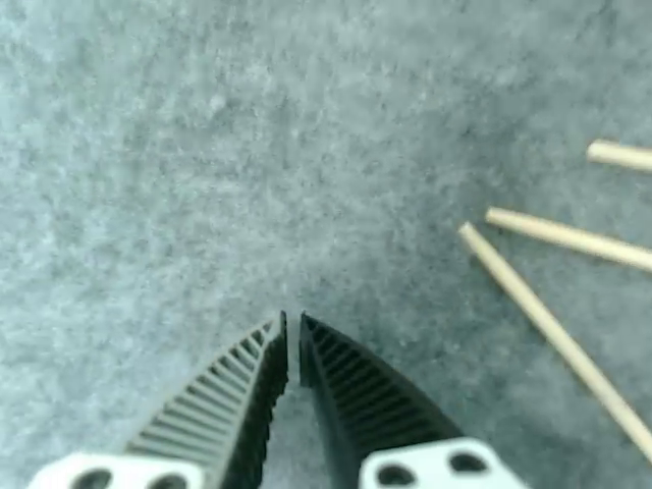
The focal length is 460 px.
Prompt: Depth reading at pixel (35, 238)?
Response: The camera is 126 mm from pixel (35, 238).

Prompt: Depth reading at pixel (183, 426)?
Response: The camera is 85 mm from pixel (183, 426).

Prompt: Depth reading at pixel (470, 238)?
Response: The camera is 136 mm from pixel (470, 238).

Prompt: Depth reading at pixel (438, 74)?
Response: The camera is 140 mm from pixel (438, 74).

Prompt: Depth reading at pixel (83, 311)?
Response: The camera is 126 mm from pixel (83, 311).

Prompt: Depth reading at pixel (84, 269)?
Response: The camera is 127 mm from pixel (84, 269).

